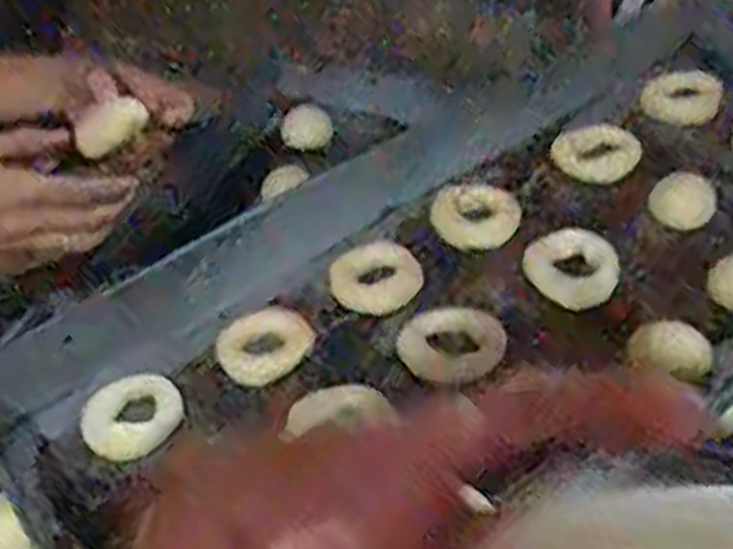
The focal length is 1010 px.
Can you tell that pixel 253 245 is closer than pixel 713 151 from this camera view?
Yes

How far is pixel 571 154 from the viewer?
0.95m

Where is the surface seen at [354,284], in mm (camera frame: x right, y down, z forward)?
(-10, 8, 869)

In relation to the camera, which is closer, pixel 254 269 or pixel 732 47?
pixel 254 269

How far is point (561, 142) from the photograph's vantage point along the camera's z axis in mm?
954

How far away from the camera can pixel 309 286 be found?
2.985 feet

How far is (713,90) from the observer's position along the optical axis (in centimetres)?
98.4

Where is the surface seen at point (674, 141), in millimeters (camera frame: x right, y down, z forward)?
(302, -131, 992)

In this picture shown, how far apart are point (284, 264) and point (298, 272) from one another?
0.02 m

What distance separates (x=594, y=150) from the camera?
0.95m

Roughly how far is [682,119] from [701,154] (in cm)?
3.9

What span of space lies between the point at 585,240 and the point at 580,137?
0.411 ft

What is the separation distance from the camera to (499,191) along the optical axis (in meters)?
0.94

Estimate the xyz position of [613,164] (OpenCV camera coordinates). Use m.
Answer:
(0.231, -0.103, 0.945)

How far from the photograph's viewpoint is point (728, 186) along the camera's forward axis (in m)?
0.97

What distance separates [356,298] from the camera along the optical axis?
87.6 centimetres

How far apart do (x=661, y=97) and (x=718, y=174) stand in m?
0.09

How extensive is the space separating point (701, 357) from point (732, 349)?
0.135 ft

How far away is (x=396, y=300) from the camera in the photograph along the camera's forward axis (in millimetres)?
874

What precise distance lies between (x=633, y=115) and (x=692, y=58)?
7.7cm

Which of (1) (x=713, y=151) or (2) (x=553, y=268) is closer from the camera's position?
(2) (x=553, y=268)
